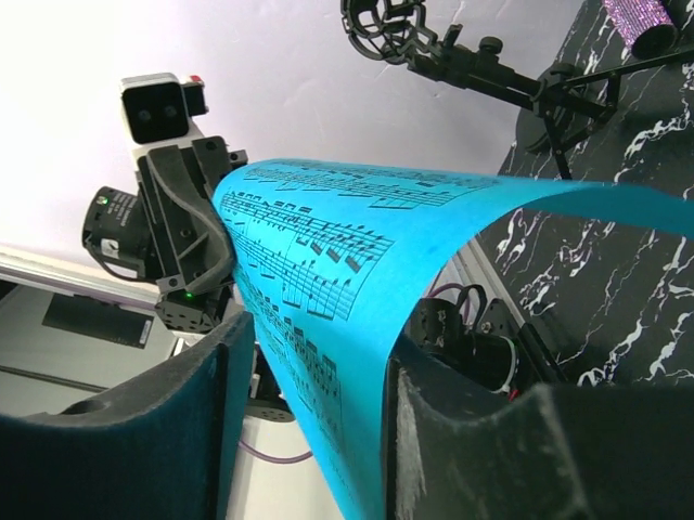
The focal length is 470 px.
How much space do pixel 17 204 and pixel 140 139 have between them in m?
0.574

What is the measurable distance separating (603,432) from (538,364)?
1.616ft

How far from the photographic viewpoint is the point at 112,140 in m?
0.703

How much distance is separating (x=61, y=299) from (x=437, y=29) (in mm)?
802

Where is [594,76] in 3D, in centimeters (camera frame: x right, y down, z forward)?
(23.2, -17.3, 44.7)

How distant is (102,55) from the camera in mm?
645

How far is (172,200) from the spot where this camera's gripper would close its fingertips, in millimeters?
200

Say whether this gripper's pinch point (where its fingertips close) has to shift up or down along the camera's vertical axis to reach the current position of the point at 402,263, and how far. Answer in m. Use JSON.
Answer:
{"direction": "up", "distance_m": 0.018}

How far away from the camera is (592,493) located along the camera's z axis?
0.099 ft

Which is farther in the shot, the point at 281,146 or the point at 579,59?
the point at 281,146

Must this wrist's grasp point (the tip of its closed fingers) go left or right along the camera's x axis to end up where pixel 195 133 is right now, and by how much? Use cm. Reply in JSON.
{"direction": "left", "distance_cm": 10.2}

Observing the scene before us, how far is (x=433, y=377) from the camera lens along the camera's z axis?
90 millimetres

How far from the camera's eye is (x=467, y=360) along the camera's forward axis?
494 mm

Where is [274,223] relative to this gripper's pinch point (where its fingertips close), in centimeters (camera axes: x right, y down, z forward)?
(-1.5, -3.3, 3.2)

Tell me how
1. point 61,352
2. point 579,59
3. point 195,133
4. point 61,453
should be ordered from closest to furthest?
point 61,453 < point 195,133 < point 579,59 < point 61,352

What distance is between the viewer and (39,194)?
2.436ft

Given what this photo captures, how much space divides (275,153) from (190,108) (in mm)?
377

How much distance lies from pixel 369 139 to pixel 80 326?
0.661m

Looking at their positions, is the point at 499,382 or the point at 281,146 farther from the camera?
the point at 281,146

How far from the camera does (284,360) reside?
0.548 ft

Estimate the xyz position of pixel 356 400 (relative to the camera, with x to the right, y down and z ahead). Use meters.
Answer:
(0.002, 0.035, 0.116)

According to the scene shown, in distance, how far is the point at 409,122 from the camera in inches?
27.58

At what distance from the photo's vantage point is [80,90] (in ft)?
2.185

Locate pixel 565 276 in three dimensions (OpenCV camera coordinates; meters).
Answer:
(0.224, 0.017, 0.489)

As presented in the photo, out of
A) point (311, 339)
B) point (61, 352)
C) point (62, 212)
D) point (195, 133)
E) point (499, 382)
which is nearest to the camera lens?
point (311, 339)

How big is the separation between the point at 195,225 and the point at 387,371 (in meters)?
0.230

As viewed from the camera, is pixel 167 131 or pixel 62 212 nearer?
pixel 167 131
